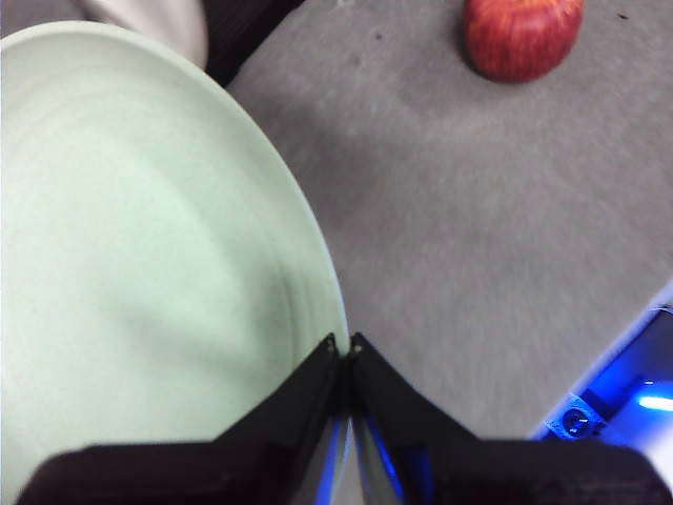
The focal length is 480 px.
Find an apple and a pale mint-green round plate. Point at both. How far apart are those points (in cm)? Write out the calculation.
Apple: at (517, 39), depth: about 28.5 cm
Pale mint-green round plate: at (169, 279), depth: about 16.8 cm
Offset in the image plane: about 21.3 cm
Depth offset = 28.5 - 16.8 = 11.7 cm
Straight-line distance = sqrt(offset in the image plane^2 + depth offset^2) = sqrt(21.3^2 + 11.7^2) = 24.3 cm
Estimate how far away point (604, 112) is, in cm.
31.6
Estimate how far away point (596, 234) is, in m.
0.30
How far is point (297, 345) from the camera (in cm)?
15.7
